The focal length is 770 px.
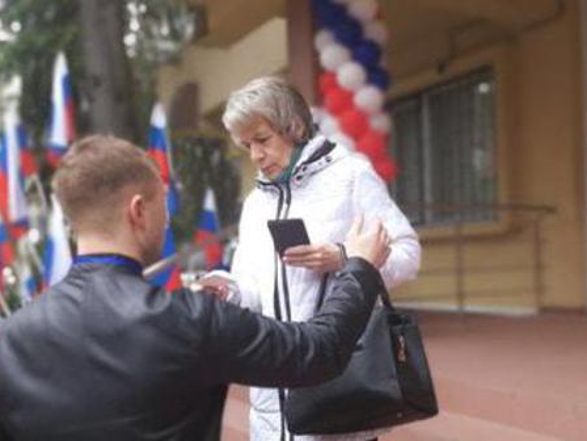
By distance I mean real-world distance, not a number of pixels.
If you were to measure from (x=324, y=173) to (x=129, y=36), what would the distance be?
855cm

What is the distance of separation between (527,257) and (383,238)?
512 cm

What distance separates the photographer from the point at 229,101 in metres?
1.77

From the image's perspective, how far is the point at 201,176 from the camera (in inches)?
381

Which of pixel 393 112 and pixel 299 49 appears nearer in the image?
pixel 299 49

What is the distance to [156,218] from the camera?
1.30 m

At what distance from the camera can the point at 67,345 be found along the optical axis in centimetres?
118

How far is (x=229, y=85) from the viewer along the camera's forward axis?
387 inches

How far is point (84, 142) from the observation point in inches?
50.4

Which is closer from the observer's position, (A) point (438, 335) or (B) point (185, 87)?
(A) point (438, 335)

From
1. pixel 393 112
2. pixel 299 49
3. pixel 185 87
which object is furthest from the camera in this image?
pixel 185 87

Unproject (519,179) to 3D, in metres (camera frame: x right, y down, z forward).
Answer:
(1.88, -0.34, 6.34)

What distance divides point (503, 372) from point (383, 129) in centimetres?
205

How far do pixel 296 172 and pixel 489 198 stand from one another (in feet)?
17.4

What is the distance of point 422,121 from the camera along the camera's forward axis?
7412mm

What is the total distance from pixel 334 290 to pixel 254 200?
57cm

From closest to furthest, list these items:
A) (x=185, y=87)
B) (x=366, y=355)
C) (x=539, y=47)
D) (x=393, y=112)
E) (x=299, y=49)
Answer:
1. (x=366, y=355)
2. (x=299, y=49)
3. (x=539, y=47)
4. (x=393, y=112)
5. (x=185, y=87)

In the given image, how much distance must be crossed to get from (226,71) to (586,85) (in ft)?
17.6

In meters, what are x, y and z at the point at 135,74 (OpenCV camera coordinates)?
(-2.13, -1.97, 10.39)

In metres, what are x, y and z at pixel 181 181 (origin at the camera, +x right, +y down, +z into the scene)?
(-1.35, -0.47, 9.29)

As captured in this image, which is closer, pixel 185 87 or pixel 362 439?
pixel 362 439

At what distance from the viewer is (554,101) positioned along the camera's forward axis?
5992 mm

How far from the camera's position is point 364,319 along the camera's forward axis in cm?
136
